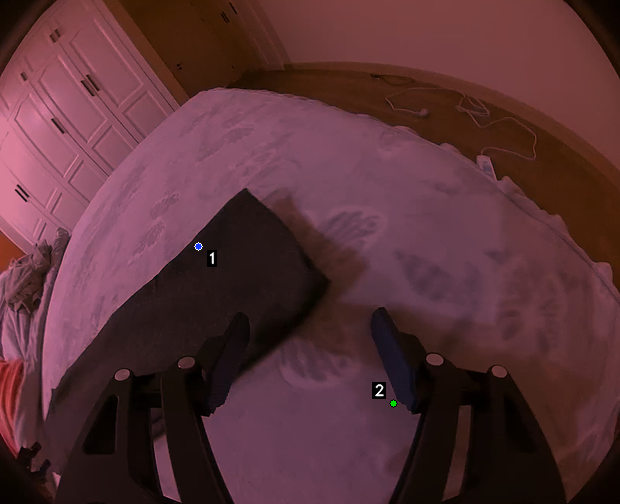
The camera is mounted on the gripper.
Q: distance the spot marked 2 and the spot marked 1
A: approx. 18 cm
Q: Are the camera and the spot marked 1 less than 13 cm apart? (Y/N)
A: N
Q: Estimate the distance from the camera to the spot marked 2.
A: approx. 9 cm
